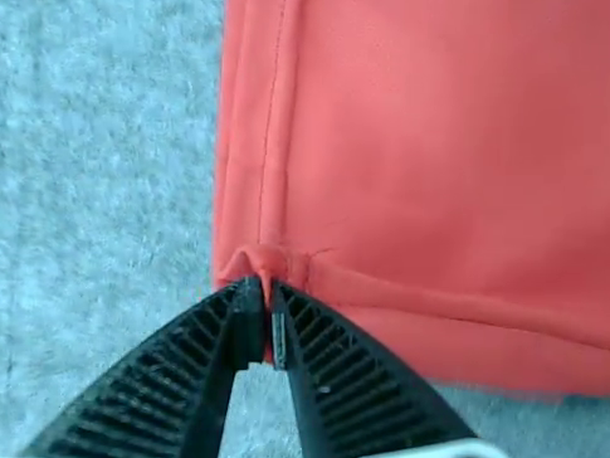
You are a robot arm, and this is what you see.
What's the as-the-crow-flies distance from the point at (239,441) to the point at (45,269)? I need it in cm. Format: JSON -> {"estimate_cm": 8.5}
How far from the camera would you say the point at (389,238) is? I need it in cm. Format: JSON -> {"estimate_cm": 17.5}
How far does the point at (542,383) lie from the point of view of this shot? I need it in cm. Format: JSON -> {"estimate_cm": 17.5}
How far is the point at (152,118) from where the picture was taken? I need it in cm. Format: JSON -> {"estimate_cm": 18.5}
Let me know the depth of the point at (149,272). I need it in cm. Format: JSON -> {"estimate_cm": 18.8}
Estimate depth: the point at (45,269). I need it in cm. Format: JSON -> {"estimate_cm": 18.7}
